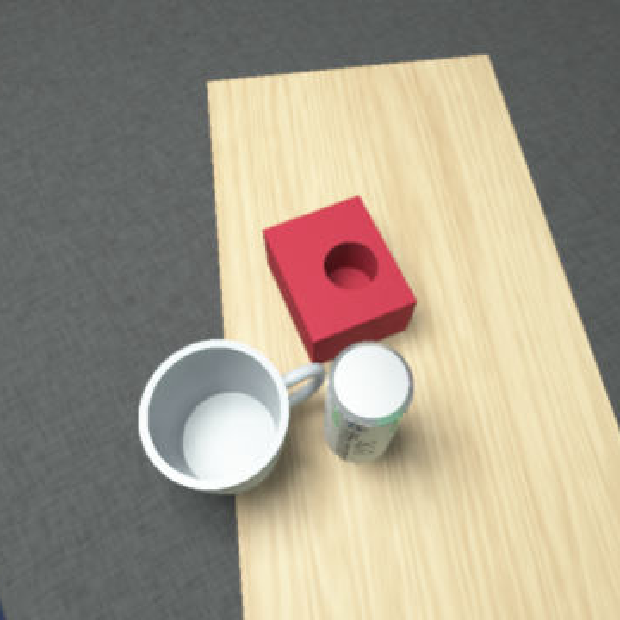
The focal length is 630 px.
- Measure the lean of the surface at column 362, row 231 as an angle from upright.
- 90 deg
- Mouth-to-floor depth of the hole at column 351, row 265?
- 0.046 m
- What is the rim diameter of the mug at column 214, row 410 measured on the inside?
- 0.088 m
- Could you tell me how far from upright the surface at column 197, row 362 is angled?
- 4 deg
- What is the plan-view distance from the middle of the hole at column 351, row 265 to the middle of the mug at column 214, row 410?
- 0.156 m
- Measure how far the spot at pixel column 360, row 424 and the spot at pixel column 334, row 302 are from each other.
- 0.130 m
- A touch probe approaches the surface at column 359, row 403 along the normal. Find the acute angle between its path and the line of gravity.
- 1 deg
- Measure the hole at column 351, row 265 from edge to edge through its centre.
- 0.043 m
